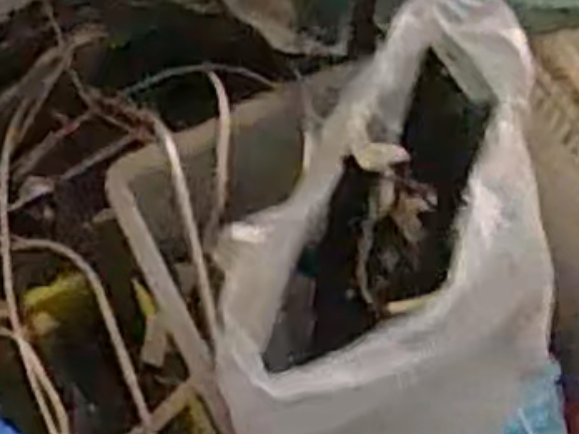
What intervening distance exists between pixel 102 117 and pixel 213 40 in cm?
13.2

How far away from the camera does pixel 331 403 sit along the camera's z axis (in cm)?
73.9

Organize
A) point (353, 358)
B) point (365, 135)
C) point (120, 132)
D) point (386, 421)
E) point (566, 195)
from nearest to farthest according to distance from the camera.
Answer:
point (353, 358) → point (365, 135) → point (386, 421) → point (566, 195) → point (120, 132)

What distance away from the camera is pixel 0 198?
1044 millimetres

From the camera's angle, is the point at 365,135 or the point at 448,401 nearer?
the point at 365,135

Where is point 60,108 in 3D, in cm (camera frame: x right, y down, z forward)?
(-21.8, -10.3, 108.1)

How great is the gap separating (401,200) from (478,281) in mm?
197

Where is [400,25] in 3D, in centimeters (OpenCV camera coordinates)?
(7.0, -12.1, 72.4)

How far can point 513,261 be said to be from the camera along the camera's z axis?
27.45 inches

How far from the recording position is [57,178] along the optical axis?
3.548 ft

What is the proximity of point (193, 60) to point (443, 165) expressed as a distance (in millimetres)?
313

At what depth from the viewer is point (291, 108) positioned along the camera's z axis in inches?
38.77

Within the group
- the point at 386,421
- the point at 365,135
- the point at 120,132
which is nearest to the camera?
the point at 365,135

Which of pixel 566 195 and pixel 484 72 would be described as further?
pixel 566 195

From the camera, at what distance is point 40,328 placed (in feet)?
3.187

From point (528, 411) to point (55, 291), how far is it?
40.9 centimetres

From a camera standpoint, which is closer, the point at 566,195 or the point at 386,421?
the point at 386,421

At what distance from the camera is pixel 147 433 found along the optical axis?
32.27 inches

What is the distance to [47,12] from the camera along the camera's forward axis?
45.59 inches

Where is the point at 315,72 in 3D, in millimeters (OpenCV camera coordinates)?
(22, -126, 991)

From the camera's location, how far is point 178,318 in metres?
0.917

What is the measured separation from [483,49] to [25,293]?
459 millimetres
